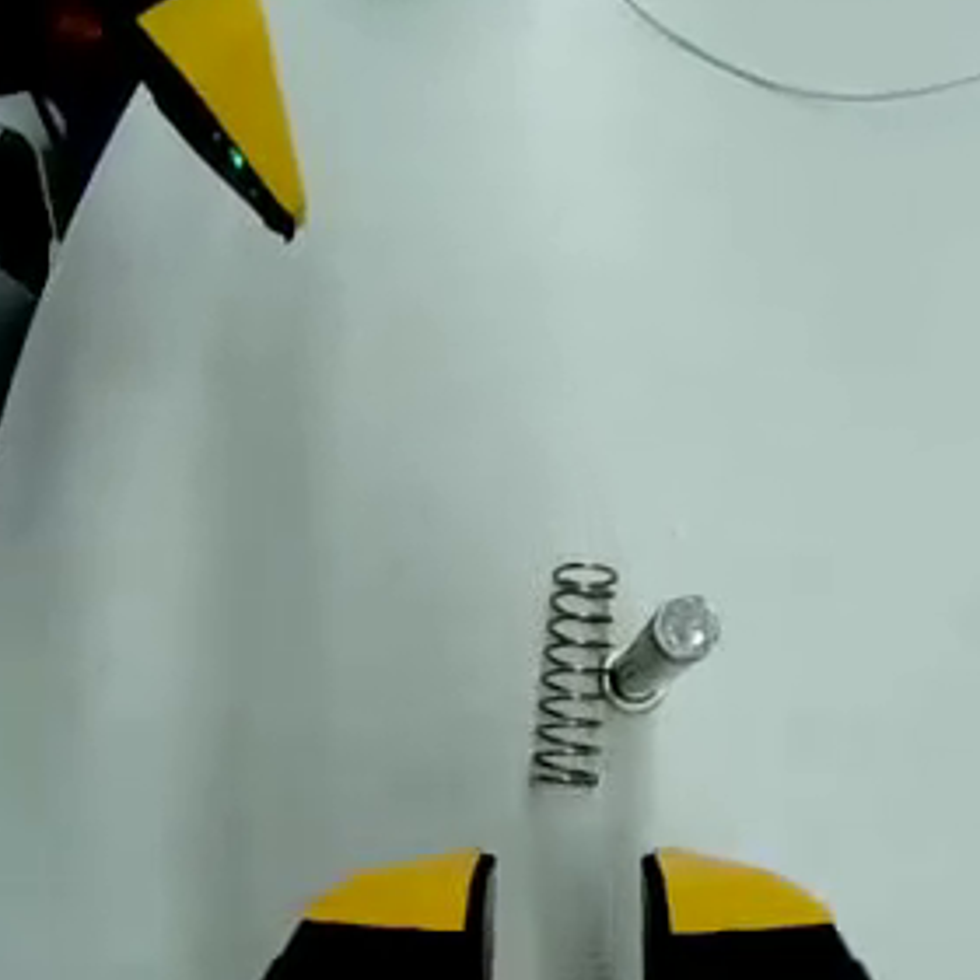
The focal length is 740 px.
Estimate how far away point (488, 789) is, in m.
0.16
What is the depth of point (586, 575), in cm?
18.4
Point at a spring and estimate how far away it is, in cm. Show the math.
Pixel: (582, 589)
Edge pixels: (564, 786), (584, 566)
Size in the image = √((584 - 564)² + (786 - 566)²) = 221 px
Physical size ≈ 5.4 cm
Depth = focal length × physical size / size in the image = 740 × 5.4 / 221 = 18.1 cm
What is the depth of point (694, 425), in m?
0.20
